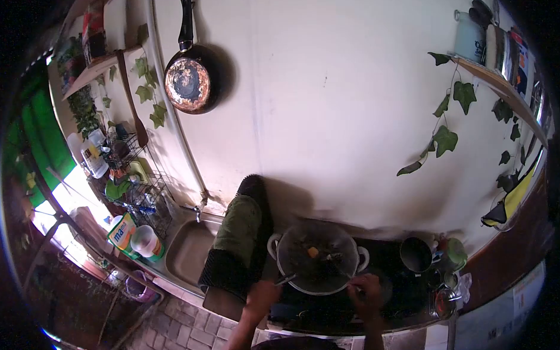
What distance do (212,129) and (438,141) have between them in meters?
0.641

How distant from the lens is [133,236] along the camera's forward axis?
0.634m

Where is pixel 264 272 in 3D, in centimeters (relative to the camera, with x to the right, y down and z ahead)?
(-4.9, 29.8, 50.4)

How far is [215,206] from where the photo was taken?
0.883 meters

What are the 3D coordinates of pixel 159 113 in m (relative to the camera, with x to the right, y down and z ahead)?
(-0.432, -0.224, 0.528)

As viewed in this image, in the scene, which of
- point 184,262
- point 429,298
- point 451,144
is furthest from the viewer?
point 184,262

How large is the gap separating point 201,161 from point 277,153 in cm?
31.9

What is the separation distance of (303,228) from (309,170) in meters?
0.251

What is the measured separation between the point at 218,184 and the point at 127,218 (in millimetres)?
542

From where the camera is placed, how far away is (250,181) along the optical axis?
65.3 cm

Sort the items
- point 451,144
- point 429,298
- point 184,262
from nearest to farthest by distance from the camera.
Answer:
point 451,144
point 429,298
point 184,262

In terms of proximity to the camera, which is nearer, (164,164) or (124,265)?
(164,164)

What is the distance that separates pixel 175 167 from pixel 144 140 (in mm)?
255

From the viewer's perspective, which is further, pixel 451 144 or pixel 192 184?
pixel 192 184

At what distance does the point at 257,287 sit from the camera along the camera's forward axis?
1.496ft

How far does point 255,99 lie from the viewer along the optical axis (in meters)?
0.461

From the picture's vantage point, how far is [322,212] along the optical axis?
689 millimetres

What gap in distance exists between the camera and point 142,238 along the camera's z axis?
0.659 m

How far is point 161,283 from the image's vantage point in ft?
3.203

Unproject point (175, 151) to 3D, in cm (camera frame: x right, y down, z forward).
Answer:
(-43.0, -9.9, 66.3)

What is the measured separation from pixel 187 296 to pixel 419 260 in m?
1.412

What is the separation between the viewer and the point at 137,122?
0.457 m
